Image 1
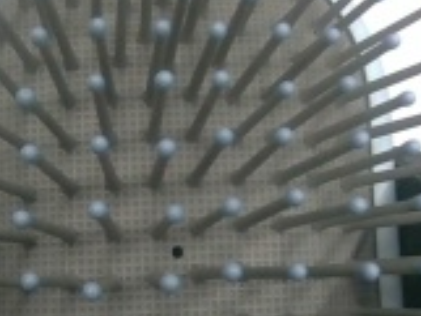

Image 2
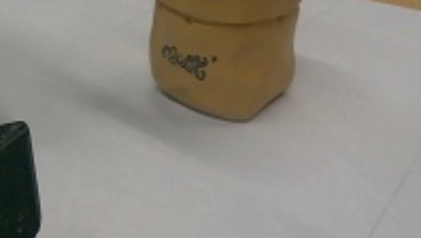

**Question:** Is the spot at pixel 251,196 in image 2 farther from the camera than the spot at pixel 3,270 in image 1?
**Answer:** Yes

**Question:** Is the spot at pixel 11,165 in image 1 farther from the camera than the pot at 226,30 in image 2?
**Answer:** No

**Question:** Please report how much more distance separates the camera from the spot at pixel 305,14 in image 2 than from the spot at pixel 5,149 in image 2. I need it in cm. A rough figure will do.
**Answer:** 30cm

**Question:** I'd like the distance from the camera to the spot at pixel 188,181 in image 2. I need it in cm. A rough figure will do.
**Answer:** 22cm

